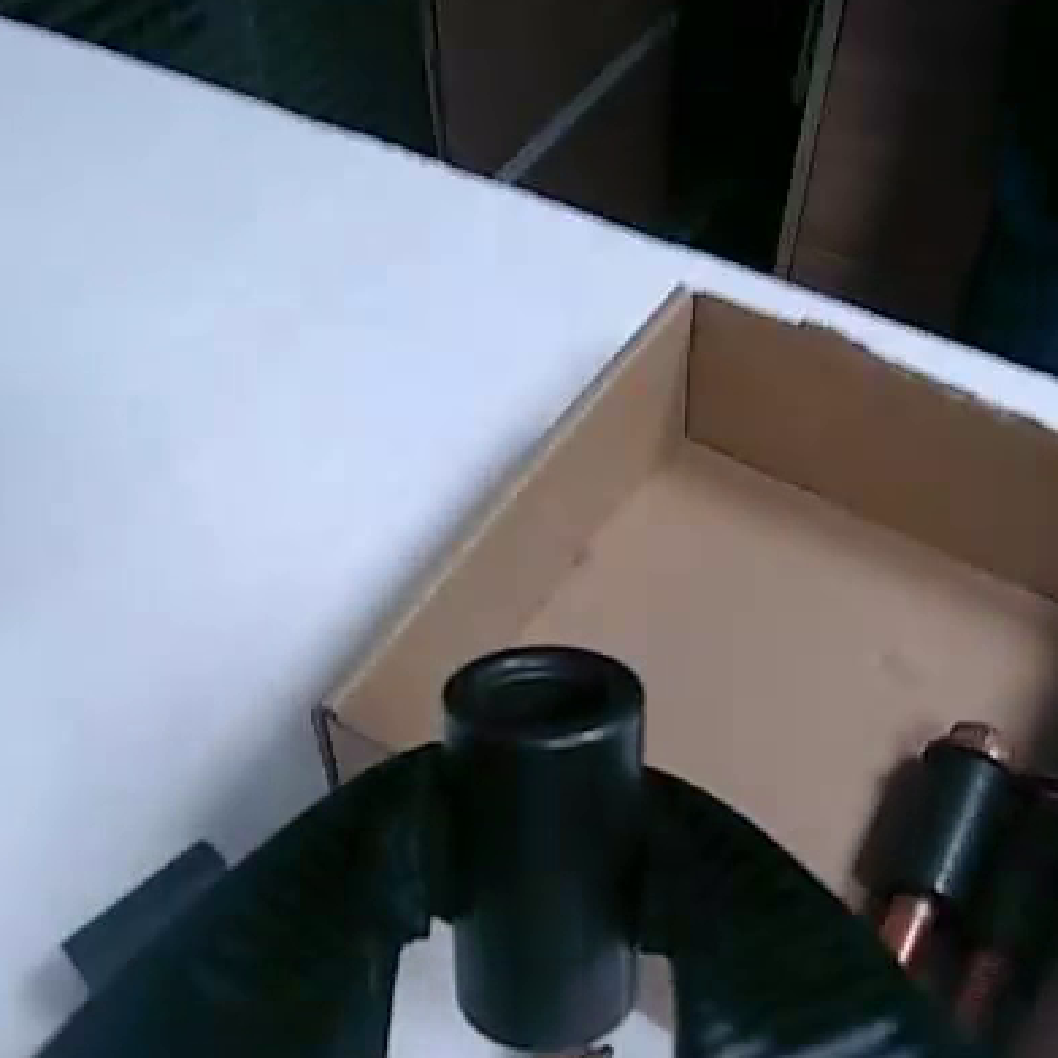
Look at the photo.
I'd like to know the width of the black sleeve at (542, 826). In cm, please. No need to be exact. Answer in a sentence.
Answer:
To grasp the black sleeve at (542, 826), the gripper must open about 2 cm.
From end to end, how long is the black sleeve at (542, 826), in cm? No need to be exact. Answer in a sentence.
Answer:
The true length of the black sleeve at (542, 826), not its pixel size, is 5 cm.
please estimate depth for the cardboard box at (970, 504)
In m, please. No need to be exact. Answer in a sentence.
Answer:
The cardboard box at (970, 504) appears at a camera distance of 0.32 m.
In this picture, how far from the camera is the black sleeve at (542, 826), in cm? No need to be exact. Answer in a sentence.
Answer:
The z-distance from the camera to the black sleeve at (542, 826) is 12 cm.
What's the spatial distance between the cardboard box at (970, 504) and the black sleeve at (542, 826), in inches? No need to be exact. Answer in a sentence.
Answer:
The 3D distance between the cardboard box at (970, 504) and the black sleeve at (542, 826) comes to 9 in.
